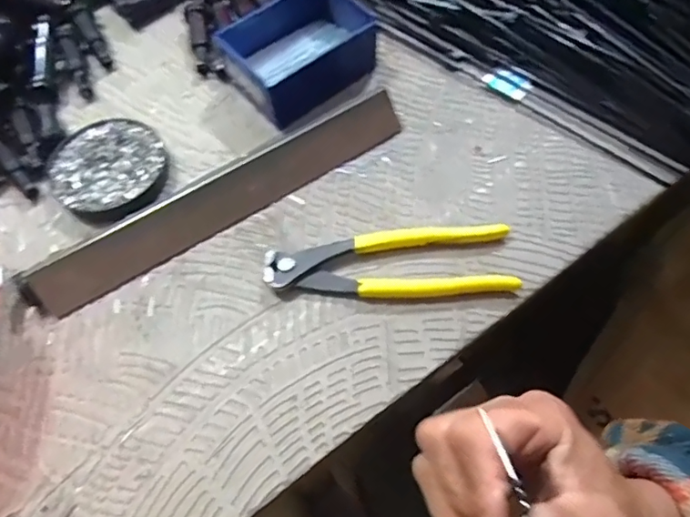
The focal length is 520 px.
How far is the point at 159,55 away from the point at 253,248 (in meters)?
0.23

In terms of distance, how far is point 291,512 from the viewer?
851mm

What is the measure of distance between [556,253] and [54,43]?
445 mm

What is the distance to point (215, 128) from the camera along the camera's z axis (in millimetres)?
423

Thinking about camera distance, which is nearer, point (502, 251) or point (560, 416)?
point (560, 416)

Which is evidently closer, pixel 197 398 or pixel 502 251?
pixel 197 398

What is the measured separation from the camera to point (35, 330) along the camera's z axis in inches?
13.69

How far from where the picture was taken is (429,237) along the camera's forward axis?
14.01 inches

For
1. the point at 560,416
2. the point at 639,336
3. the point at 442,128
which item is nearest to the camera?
the point at 560,416

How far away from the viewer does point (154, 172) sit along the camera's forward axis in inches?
15.35

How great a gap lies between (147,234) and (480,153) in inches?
10.13

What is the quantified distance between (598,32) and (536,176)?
0.406 ft

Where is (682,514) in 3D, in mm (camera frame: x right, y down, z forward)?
(158, 120, 244)

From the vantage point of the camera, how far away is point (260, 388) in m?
0.32

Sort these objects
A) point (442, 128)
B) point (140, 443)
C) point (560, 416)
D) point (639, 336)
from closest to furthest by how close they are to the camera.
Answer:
point (560, 416)
point (140, 443)
point (442, 128)
point (639, 336)

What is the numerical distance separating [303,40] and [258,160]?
0.12 m

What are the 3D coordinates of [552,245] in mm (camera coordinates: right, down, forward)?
(143, -9, 362)

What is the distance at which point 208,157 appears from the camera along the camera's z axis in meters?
0.41

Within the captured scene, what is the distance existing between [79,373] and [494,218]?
297 millimetres

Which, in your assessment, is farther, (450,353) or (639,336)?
(639,336)

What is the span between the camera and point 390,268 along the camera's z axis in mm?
360

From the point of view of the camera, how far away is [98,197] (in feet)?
1.25

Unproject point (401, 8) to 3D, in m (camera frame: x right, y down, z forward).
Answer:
(0.052, -0.227, 0.474)
